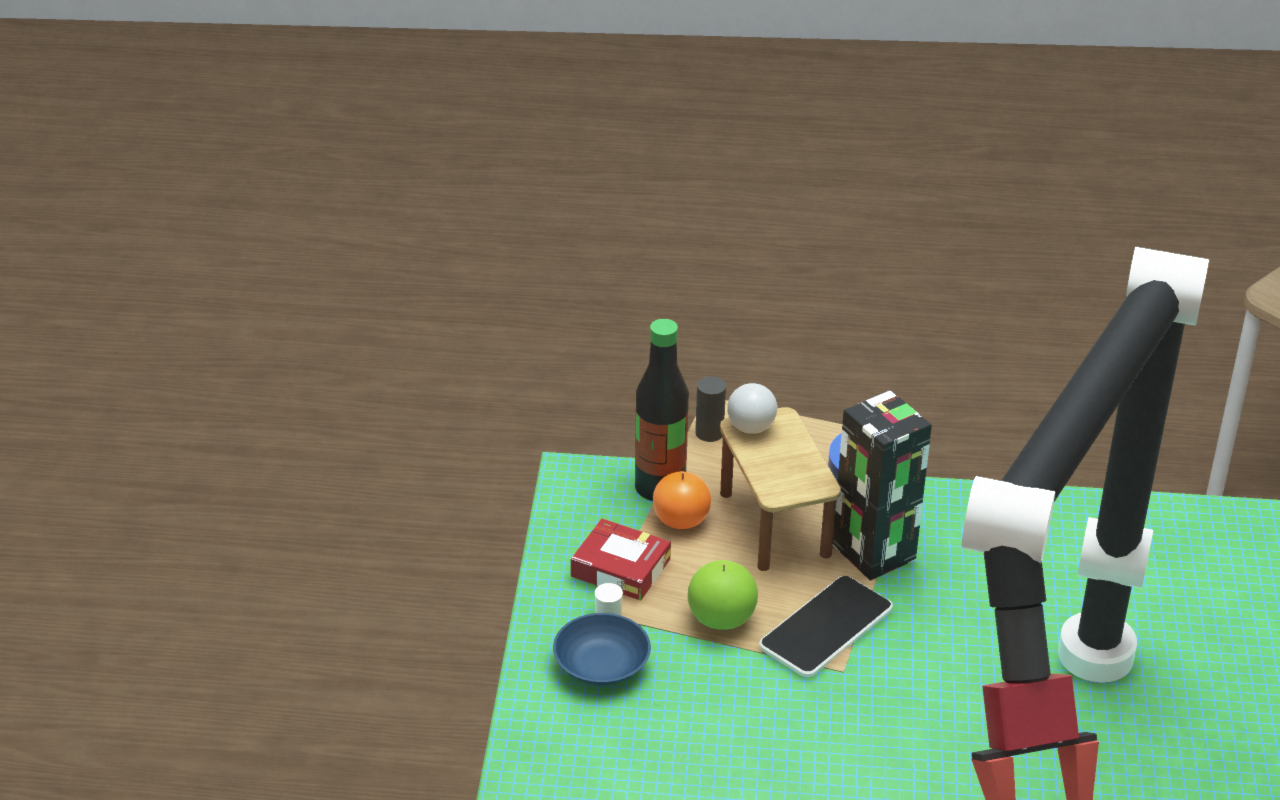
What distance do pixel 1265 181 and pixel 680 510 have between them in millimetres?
2749

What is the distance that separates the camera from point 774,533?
2.608 metres

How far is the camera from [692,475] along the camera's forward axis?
2.596 metres

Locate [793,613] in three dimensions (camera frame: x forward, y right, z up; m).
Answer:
(2.494, 0.168, -0.233)

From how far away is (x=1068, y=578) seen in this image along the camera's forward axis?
255.7 centimetres

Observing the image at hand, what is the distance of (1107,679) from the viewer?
242.2cm

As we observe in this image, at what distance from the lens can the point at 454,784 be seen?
11.610 ft

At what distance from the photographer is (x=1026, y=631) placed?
6.183ft

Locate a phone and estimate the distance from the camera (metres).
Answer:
[825, 626], 2.477 metres

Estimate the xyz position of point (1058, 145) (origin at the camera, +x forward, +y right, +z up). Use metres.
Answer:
(5.023, 0.921, 0.560)

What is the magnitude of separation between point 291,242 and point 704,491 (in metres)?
2.290

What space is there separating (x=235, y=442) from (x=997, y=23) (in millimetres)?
2181

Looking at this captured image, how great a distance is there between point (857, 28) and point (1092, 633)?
3159 mm

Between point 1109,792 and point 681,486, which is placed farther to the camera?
point 681,486

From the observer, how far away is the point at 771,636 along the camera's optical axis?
2464mm

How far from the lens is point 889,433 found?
2.439 metres

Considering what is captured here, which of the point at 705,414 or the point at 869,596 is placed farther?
the point at 705,414

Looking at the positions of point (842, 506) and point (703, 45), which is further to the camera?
point (703, 45)

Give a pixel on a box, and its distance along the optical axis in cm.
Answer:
(881, 484), 246.0 cm
